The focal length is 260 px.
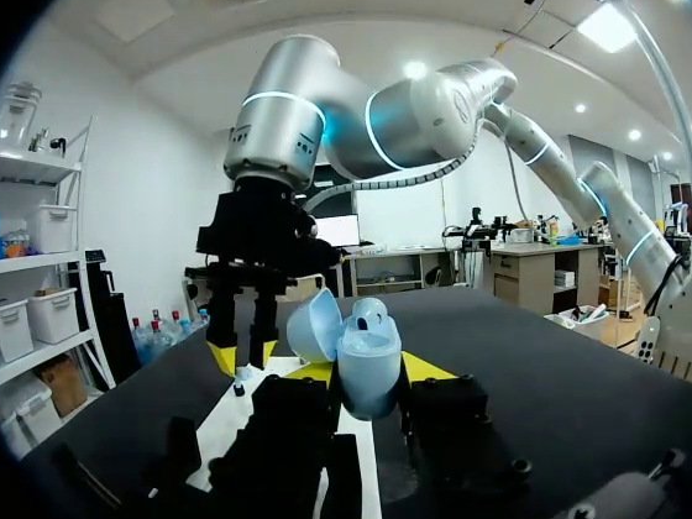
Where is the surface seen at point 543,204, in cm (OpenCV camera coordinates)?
(247.5, -69.8, 254.8)

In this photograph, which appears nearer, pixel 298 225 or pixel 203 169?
pixel 298 225

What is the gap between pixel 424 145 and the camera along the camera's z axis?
0.229m

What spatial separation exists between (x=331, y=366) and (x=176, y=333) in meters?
1.786

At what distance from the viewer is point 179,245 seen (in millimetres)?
2269

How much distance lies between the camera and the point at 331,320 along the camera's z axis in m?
0.116

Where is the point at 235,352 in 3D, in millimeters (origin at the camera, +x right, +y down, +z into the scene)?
(-108, 90, 225)

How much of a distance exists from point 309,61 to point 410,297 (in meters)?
0.575

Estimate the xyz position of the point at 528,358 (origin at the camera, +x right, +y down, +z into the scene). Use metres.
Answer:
(0.224, 0.127, 0.249)

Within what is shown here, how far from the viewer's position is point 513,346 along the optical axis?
29.3cm

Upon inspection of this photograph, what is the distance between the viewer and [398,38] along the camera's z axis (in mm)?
1472

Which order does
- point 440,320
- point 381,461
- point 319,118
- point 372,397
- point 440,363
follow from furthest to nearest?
point 440,320 > point 440,363 > point 319,118 > point 381,461 > point 372,397

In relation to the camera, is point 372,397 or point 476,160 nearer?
point 372,397

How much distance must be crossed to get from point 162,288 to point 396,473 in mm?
2510

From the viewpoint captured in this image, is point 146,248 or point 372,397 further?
point 146,248

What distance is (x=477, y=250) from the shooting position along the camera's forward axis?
200.8 centimetres

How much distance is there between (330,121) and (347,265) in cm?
227.6

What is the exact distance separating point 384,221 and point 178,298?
7.593 ft

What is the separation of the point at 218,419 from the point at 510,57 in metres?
2.704

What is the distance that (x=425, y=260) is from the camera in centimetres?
251.0

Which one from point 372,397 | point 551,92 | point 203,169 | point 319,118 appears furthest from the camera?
point 203,169

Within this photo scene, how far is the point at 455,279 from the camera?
2.428 meters

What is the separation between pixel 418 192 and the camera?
2.761 metres
